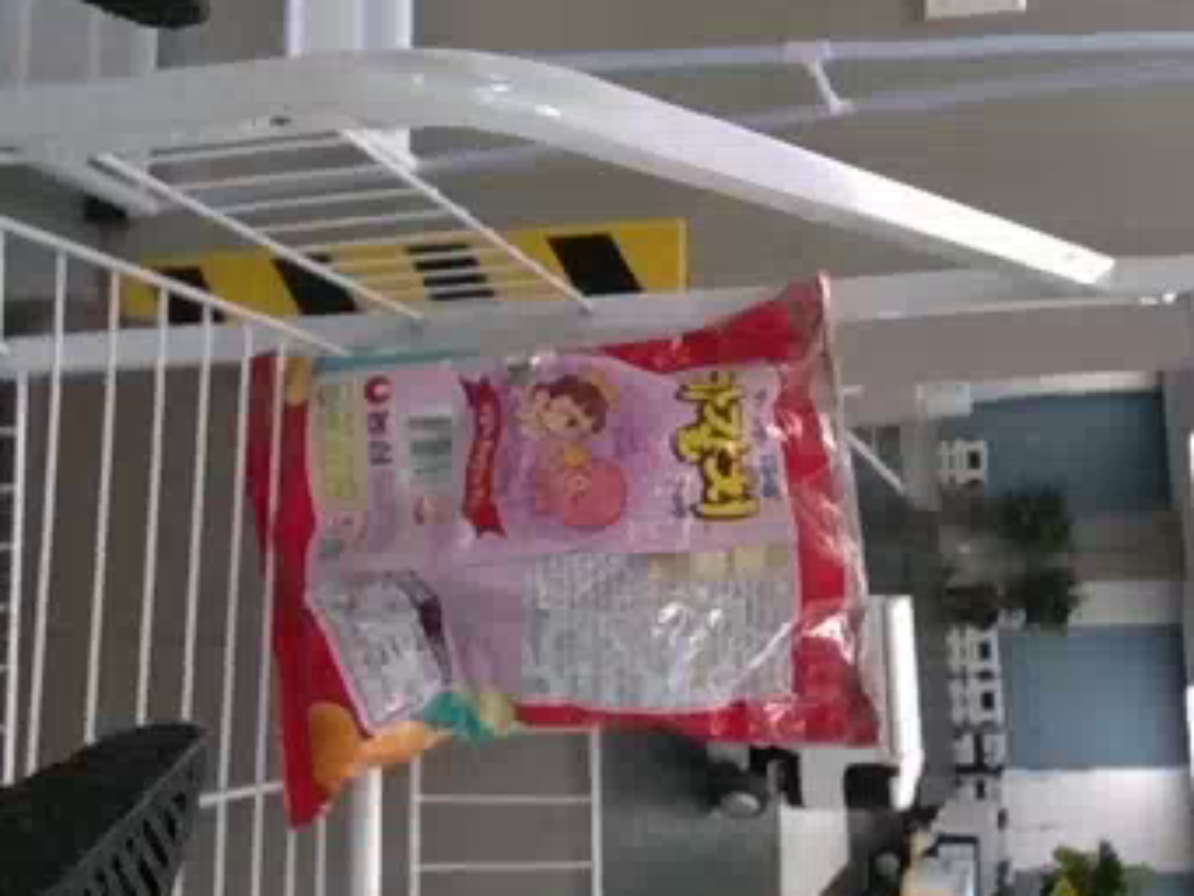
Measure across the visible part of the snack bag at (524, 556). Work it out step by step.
Real size ≈ 20.9 cm
Edges: (279, 592), (851, 510)
Size in the image = sqrt((851 - 279)^2 + (592 - 510)^2) = 578 px
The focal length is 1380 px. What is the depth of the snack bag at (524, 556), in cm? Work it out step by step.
Distance from the camera = focal length * real size / size in the image = 1380 * 20.9 / 578 = 49.9 cm
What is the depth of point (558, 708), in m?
0.495
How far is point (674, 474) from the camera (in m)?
0.491
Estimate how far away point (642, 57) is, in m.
1.391
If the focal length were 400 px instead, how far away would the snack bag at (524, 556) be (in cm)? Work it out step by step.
Distance from the camera = focal length * real size / size in the image = 400 * 20.9 / 578 = 14.5 cm
